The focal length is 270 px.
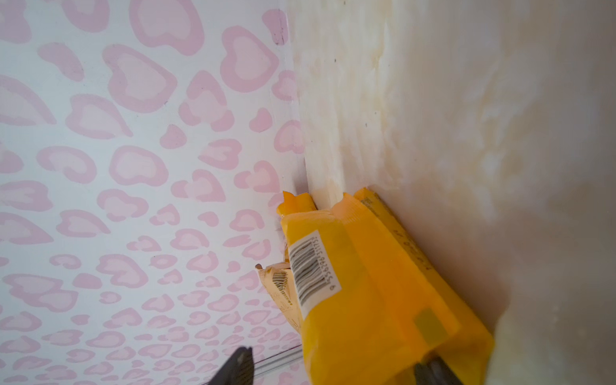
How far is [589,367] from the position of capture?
0.063m

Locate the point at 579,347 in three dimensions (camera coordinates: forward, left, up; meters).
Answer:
(0.065, -0.077, -0.041)

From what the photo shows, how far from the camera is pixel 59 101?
34.6 centimetres

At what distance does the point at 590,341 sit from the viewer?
0.062 metres

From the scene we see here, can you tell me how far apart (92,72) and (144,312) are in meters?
0.485

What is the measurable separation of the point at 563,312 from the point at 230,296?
26.68 inches

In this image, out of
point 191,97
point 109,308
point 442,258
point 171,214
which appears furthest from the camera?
point 109,308

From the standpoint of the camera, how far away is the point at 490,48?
7.5 cm

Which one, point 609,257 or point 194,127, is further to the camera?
point 194,127

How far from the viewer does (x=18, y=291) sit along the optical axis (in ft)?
1.632

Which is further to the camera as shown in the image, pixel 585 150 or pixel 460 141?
pixel 460 141

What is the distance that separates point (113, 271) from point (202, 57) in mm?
410

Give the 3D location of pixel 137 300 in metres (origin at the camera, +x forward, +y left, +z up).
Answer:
(0.583, 0.357, -0.215)

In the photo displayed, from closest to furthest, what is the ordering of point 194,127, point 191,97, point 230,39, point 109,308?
point 230,39, point 191,97, point 194,127, point 109,308

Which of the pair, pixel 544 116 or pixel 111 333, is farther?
pixel 111 333

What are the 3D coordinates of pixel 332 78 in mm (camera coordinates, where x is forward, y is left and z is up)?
(213, -21, 83)

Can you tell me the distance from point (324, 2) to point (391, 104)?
10.6 cm

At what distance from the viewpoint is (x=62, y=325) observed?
57.2 cm

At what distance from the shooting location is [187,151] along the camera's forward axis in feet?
1.374

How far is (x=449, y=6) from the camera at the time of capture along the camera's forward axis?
8.7cm

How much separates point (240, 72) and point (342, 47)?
0.750ft

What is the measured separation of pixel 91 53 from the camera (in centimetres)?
32.5

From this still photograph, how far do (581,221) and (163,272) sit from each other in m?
0.626
